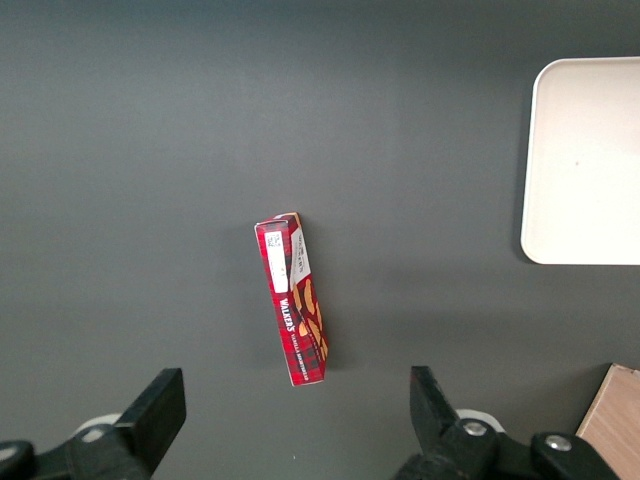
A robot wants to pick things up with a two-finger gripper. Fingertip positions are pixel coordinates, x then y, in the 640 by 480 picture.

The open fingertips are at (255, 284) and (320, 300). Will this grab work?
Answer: Yes

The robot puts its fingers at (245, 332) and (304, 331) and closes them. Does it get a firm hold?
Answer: No

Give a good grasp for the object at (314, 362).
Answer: [[262, 303], [317, 294]]

